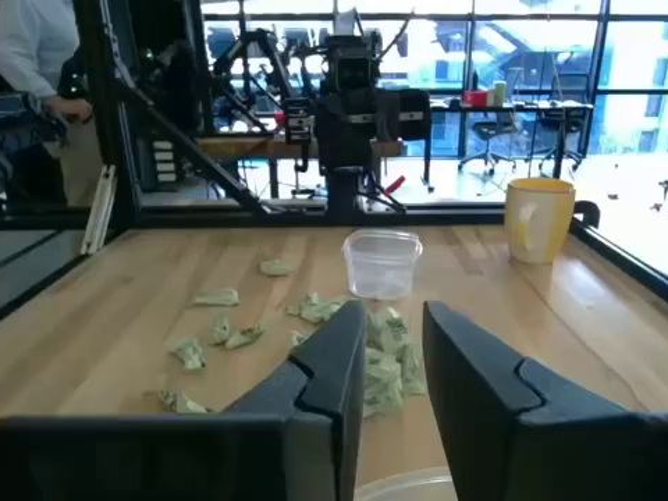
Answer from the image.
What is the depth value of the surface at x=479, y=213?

About 75.1 cm.

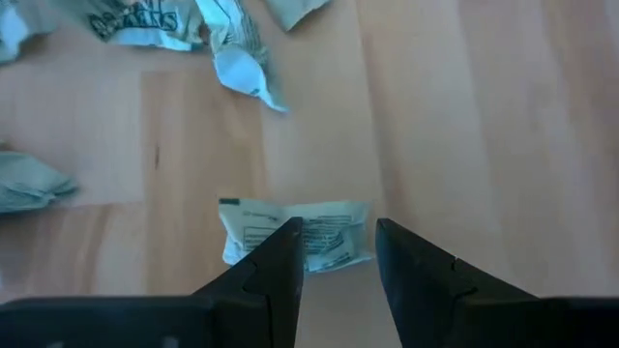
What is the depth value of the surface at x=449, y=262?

About 7.2 cm.

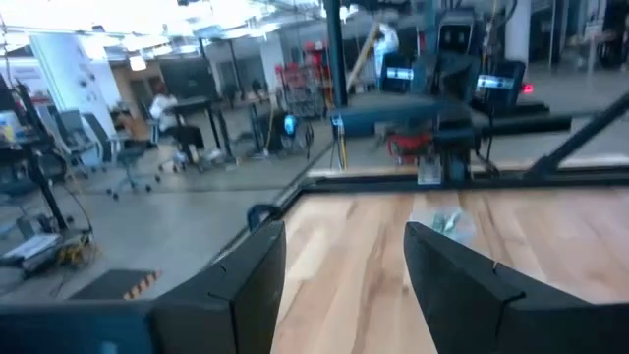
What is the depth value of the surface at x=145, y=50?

About 386.3 cm.

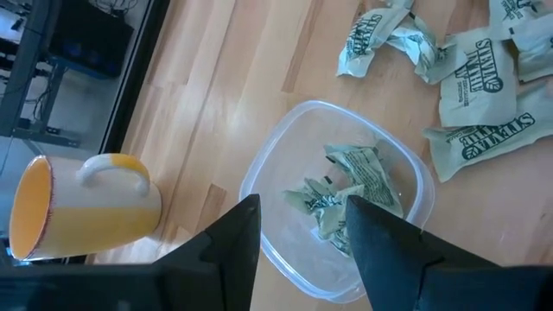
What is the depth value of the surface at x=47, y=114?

About 253.1 cm.

